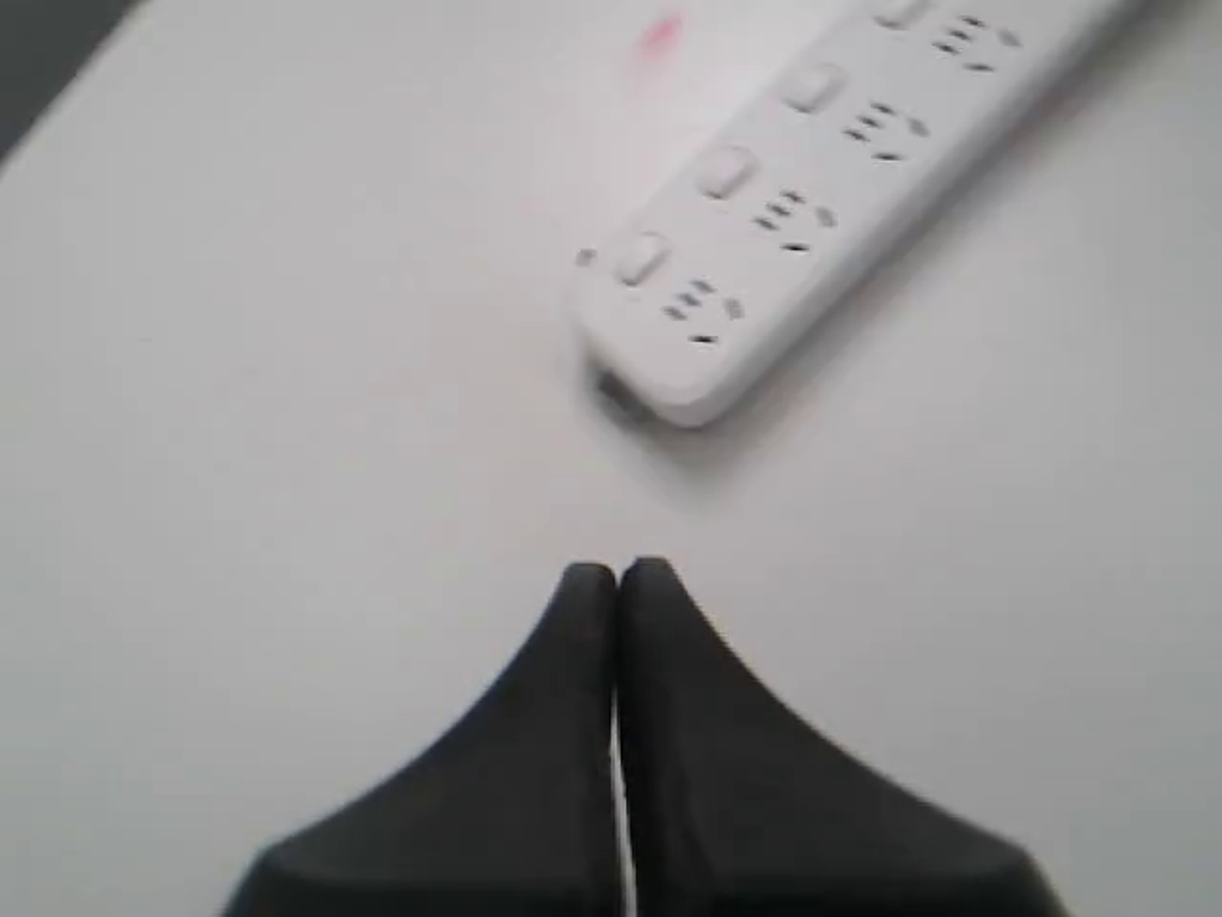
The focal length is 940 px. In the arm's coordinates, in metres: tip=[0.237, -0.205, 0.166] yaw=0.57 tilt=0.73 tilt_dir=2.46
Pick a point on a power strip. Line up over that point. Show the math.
Power strip: at (841, 172)
Going straight down, the gripper lands at: (775, 709)
Error right in the image ≈ 0.034 m
Error up in the image ≈ 0.164 m
Image right, in the arm's axes = (cos(yaw), sin(yaw)) = (cos(0.57), sin(0.57)) = (0.842, 0.540)
Image up, in the arm's axes = (-sin(yaw), cos(yaw)) = (-0.540, 0.842)
Move = error right × image right + error up × image up = 0.034 × (0.842, 0.540) + 0.164 × (-0.540, 0.842) = (-0.060, 0.156) m
Goal = tip + move = (0.237, -0.205) + (-0.060, 0.156) = (0.177, -0.049) m
Distance to move = √((-0.060)² + 0.156²) = 0.167 m
Lined up before the move (within 0.02 m)? 0.167 ≥ 0.02, so no
